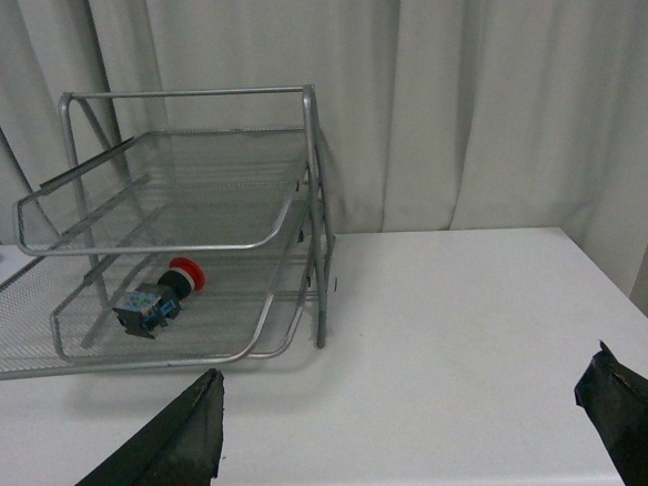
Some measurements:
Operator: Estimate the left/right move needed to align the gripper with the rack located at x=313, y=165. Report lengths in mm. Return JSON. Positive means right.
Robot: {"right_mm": -49}
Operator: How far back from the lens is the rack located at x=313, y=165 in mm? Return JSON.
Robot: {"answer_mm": 466}
